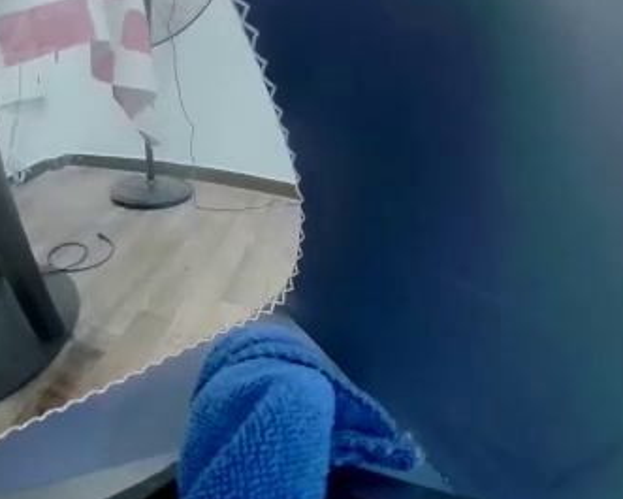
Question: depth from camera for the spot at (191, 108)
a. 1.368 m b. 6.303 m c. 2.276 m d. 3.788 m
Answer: a

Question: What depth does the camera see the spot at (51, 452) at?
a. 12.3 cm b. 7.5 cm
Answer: b

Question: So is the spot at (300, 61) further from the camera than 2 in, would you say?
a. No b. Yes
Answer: b

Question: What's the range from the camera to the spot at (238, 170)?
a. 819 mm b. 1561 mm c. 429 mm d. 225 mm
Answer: b

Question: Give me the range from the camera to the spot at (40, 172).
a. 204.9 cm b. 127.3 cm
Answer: b

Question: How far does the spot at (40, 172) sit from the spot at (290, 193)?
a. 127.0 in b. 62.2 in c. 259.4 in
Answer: b

